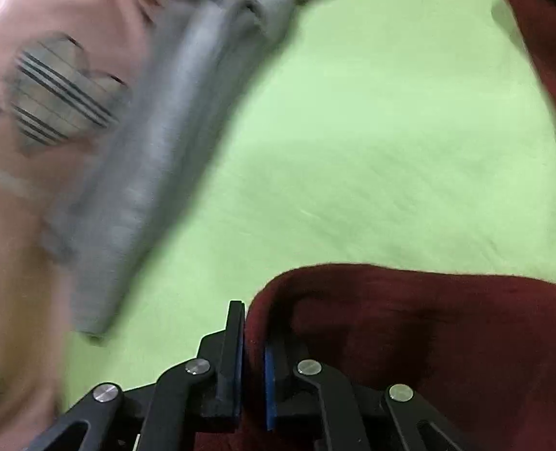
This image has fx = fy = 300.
Quick one: how much further out is the spot at pixel (x=42, y=94) than the spot at pixel (x=316, y=160)?
Answer: Roughly 0.151 m
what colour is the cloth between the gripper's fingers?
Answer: dark red
Quick one: depth of the spot at pixel (x=215, y=238)?
Answer: Roughly 0.229 m
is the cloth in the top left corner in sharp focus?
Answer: no, it's quite blurry.
Please tell me the depth of the spot at (x=12, y=155) as seen from the camera.
Answer: Roughly 0.310 m
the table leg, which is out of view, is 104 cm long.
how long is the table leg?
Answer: the table leg is 104 cm long.
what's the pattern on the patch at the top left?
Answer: it has dark and light stripes.
